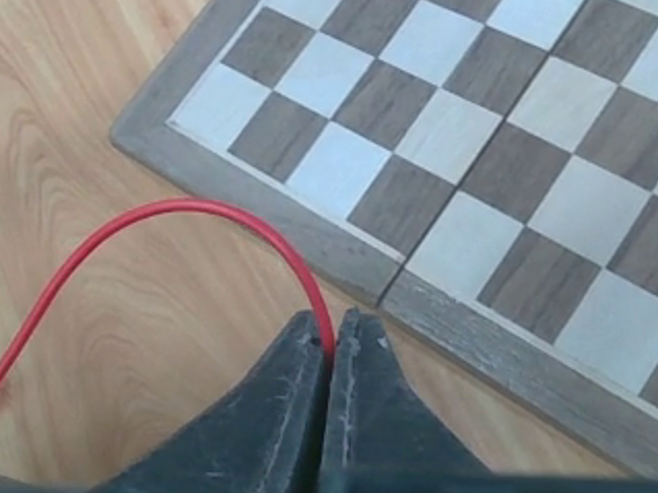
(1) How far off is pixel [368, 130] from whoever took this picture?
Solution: The camera is 32.9 cm from pixel [368, 130].
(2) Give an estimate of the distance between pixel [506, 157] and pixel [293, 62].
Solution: Approximately 9.7 cm.
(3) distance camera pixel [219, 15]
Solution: 37.3 cm.
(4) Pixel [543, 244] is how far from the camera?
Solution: About 29.3 cm from the camera.
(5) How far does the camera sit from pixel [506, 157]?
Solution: Estimated at 30.9 cm.
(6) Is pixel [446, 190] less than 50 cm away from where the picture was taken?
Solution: Yes
